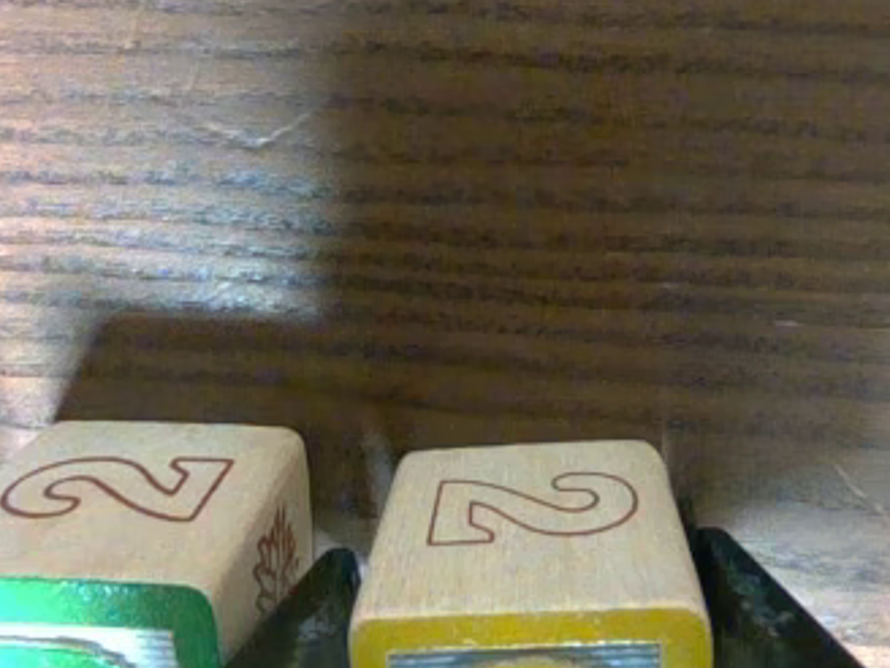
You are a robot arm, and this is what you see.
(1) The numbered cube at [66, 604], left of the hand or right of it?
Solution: left
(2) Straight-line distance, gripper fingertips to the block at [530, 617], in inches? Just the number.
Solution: 1.0
